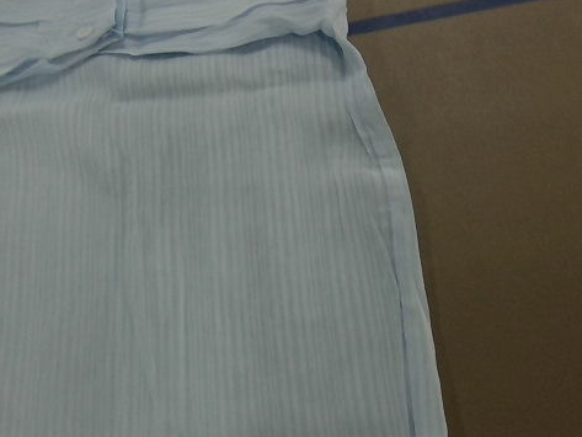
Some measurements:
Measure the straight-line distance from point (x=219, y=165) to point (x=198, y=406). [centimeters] Just about 13.8 cm.
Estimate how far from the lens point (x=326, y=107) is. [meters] Somewhere near 0.340 m.
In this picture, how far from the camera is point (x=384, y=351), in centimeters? It's about 29.5 cm away.
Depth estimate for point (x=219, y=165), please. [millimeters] About 342 mm.
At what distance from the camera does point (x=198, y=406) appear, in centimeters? Depth: 30.0 cm.
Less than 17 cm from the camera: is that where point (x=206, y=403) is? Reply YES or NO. NO.
